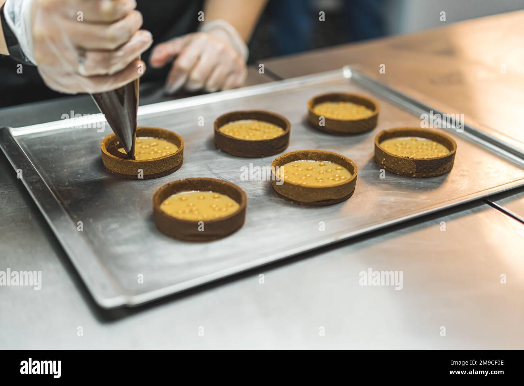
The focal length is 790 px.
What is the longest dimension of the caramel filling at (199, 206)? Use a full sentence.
The longest side of the caramel filling at (199, 206) is approximately 2.8 in.
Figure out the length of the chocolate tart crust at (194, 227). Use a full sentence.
The longest side of the chocolate tart crust at (194, 227) is approximately 3.1 in.
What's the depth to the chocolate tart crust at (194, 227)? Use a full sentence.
The chocolate tart crust at (194, 227) is at a depth of 26.3 in.
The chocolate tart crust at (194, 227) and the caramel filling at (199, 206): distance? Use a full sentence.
The 3D distance between the chocolate tart crust at (194, 227) and the caramel filling at (199, 206) comes to 2.2 in.
